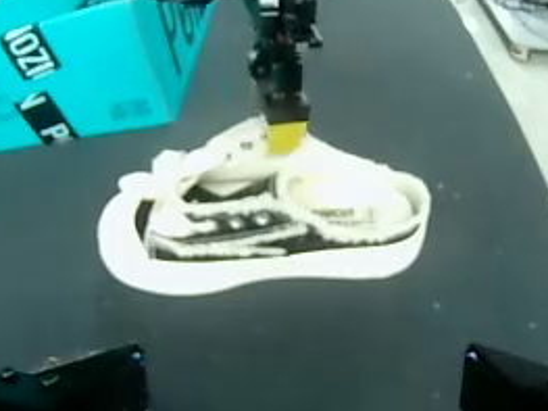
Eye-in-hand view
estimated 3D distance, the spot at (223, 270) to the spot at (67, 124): 0.286 metres
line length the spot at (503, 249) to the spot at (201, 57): 0.439 metres
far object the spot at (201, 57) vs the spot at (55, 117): the spot at (201, 57)
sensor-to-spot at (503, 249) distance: 0.326 metres
